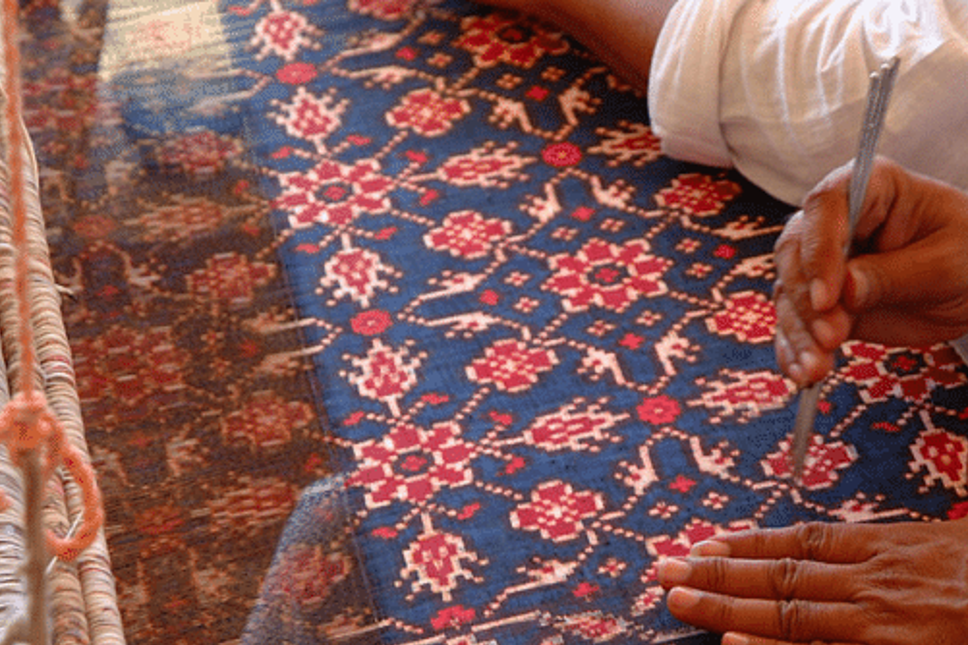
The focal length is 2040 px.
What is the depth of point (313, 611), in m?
0.825
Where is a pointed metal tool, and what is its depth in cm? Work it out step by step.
Position in the image: (858, 194)
Edges: (797, 483), (893, 58)
Apparent size = √((893 - 797)² + (483 - 58)²) = 436 px
Actual size ≈ 17.0 cm
Distance from the camera = focal length · actual size / apparent size = 2040 · 17.0 / 436 = 79.5 cm
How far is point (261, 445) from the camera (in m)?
0.884
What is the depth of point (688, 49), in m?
1.003
